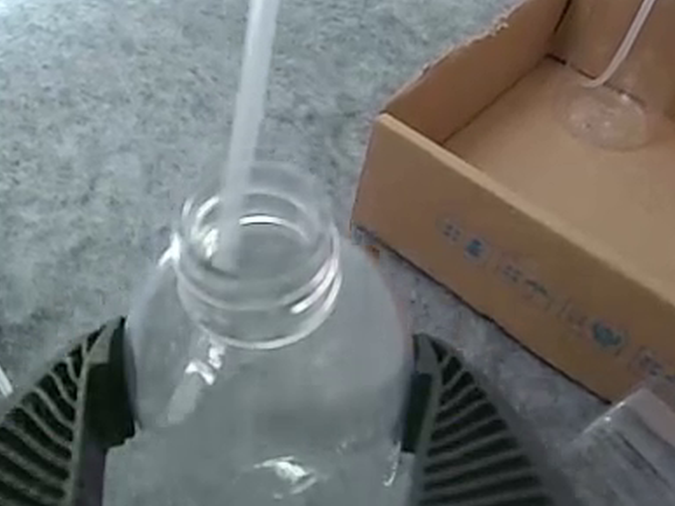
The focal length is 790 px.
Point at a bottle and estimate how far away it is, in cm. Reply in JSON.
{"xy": [268, 368], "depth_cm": 10.4}
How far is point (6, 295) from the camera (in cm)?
25.0
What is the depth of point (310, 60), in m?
0.330
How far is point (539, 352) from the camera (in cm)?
24.9
